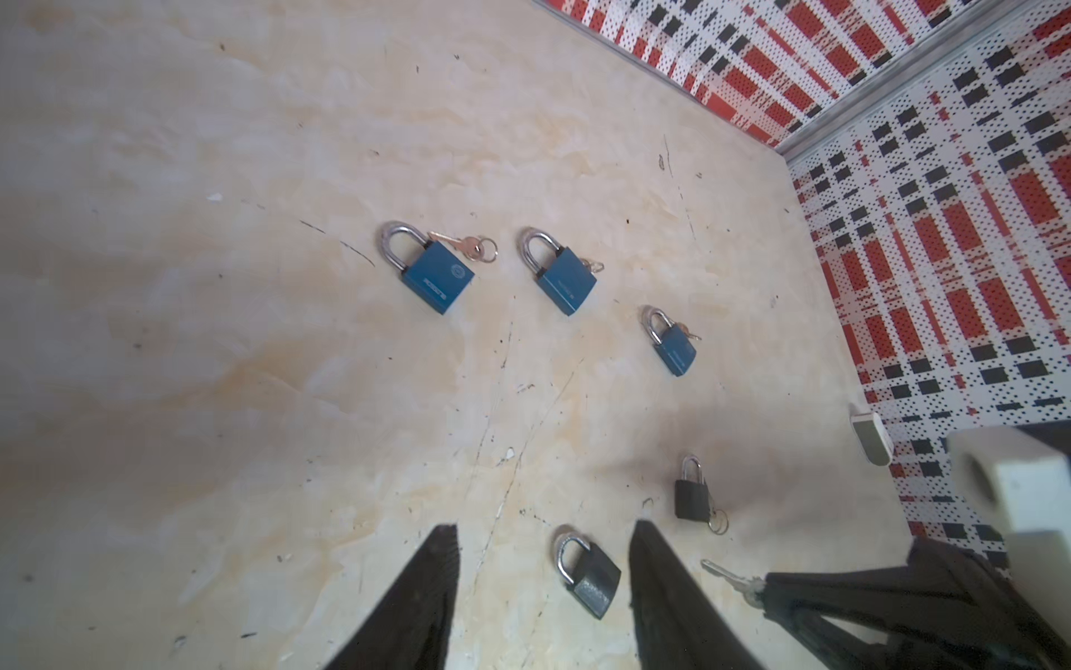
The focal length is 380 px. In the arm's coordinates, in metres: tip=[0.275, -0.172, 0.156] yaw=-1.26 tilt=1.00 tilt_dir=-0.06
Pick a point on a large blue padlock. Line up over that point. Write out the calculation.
Large blue padlock: pixel (567, 280)
Where the gripper would land: (409, 533)
Offset right in the picture ≈ 0.096 m
Offset up in the picture ≈ 0.172 m
Picture right, in the arm's axes = (cos(yaw), sin(yaw)) = (cos(-1.26), sin(-1.26)) = (0.306, -0.952)
Picture up, in the arm's axes = (-sin(yaw), cos(yaw)) = (0.952, 0.306)
Move = offset right × picture right + offset up × picture up = 0.096 × (0.306, -0.952) + 0.172 × (0.952, 0.306) = (0.193, -0.039) m
New position = tip + move = (0.275, -0.172) + (0.193, -0.039) = (0.468, -0.211) m
Distance to move = √(0.193² + (-0.039)²) = 0.197 m
Lined up to begin with (within 0.02 m)? 0.197 ≥ 0.02, so no
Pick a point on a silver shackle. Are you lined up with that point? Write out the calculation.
Silver shackle: pixel (392, 226)
Where the gripper would land: (409, 533)
Offset right in the picture ≈ -0.039 m
Offset up in the picture ≈ 0.172 m
Picture right, in the arm's axes = (cos(yaw), sin(yaw)) = (cos(-1.26), sin(-1.26)) = (0.306, -0.952)
Picture up, in the arm's axes = (-sin(yaw), cos(yaw)) = (0.952, 0.306)
Move = offset right × picture right + offset up × picture up = -0.039 × (0.306, -0.952) + 0.172 × (0.952, 0.306) = (0.152, 0.090) m
New position = tip + move = (0.275, -0.172) + (0.152, 0.090) = (0.427, -0.082) m
Distance to move = √(0.152² + 0.090²) = 0.177 m
Lined up (within 0.02 m)? 0.177 ≥ 0.02, so no
